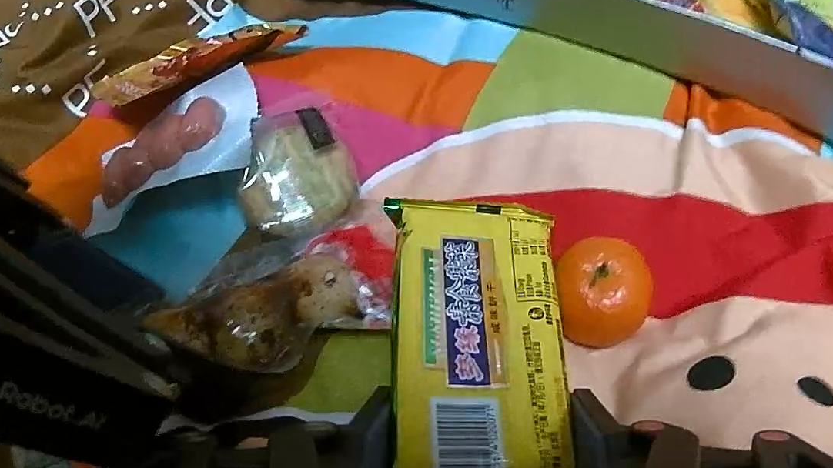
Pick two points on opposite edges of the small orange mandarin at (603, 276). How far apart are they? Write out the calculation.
Physical size ~ 3.6 cm
Endpoints: (598, 237), (614, 345)
Apparent size = sqrt((614 - 598)**2 + (345 - 237)**2) = 109 px
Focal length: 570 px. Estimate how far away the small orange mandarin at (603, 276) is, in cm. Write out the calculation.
Distance = focal length * physical size / apparent size = 570 * 3.6 / 109 = 18.8 cm
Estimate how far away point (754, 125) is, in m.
0.22
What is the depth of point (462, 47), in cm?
26.2
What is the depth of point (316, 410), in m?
0.16
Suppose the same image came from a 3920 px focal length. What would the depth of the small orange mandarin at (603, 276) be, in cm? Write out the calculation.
Distance = focal length * physical size / apparent size = 3920 * 3.6 / 109 = 129.5 cm
